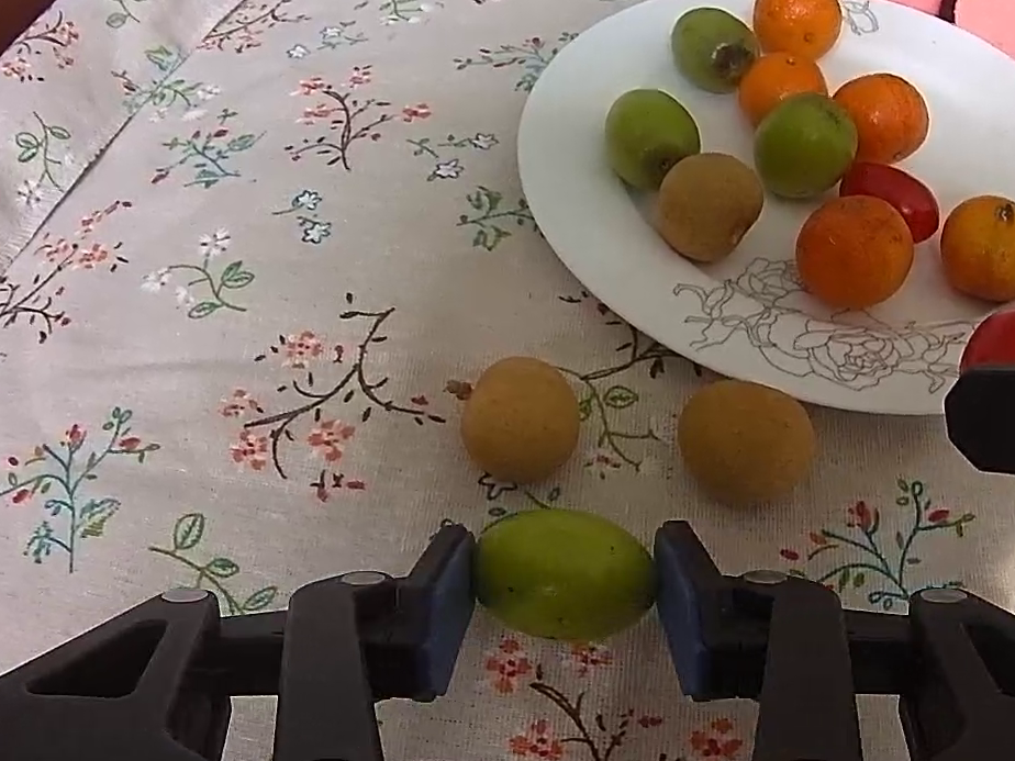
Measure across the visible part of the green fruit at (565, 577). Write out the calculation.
Physical size ≈ 2.4 cm
Edge pixels: (560, 641), (571, 510)
Size in pixels = √((571 − 560)² + (641 − 510)²) = 131 px
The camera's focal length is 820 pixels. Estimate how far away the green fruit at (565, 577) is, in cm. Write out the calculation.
Distance = focal length × physical size / size in pixels = 820 × 2.4 / 131 = 15.0 cm
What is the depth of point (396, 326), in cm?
21.4
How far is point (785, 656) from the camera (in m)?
0.08
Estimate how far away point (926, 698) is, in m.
0.08
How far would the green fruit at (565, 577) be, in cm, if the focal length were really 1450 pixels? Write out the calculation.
Distance = focal length × physical size / size in pixels = 1450 × 2.4 / 131 = 26.6 cm
